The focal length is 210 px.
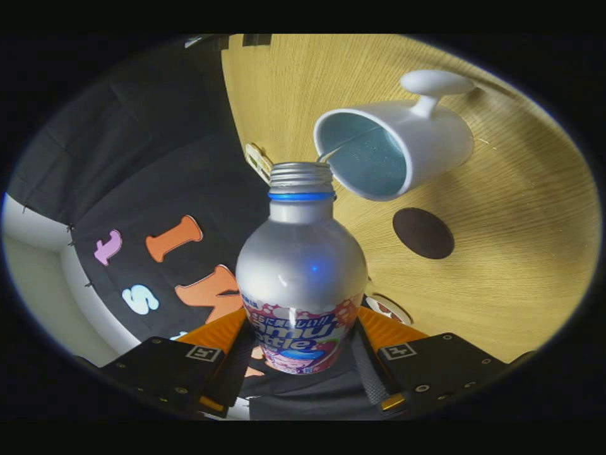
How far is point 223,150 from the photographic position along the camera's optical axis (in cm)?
62.8

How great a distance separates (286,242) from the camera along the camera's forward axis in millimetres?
84

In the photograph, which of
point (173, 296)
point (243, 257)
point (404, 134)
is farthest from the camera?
point (173, 296)

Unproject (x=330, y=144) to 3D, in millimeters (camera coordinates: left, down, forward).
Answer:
(-16, -54, 109)

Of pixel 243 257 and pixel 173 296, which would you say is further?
pixel 173 296

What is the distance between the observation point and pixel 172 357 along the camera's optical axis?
57 mm

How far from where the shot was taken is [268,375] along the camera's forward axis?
23.07 inches

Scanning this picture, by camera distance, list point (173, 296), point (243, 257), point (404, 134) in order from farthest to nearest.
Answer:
point (173, 296)
point (243, 257)
point (404, 134)

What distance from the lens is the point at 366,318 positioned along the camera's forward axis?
111 millimetres

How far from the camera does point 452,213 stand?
5.00 inches

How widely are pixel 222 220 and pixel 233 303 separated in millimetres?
313

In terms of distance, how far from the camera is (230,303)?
0.612 meters

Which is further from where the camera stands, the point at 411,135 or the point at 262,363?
the point at 262,363

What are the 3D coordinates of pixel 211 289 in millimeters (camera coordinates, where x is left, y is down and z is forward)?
(299, 231, 601)

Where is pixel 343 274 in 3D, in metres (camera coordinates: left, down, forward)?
(-0.017, 0.022, 0.083)

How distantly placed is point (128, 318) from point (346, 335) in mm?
878

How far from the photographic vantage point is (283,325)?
0.085 meters

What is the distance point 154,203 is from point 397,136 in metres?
0.742

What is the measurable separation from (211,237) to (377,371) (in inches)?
25.35

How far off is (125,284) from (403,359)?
848 mm

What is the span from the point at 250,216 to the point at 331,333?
23.29 inches

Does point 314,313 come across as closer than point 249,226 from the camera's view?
Yes

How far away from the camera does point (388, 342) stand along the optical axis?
8.1 cm
